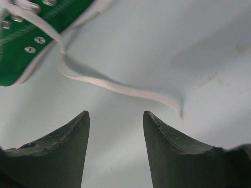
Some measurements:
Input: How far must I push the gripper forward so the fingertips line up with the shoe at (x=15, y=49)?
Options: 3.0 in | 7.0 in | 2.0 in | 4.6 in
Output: 3.0 in
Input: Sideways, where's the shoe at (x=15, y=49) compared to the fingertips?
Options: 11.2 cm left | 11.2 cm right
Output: 11.2 cm left
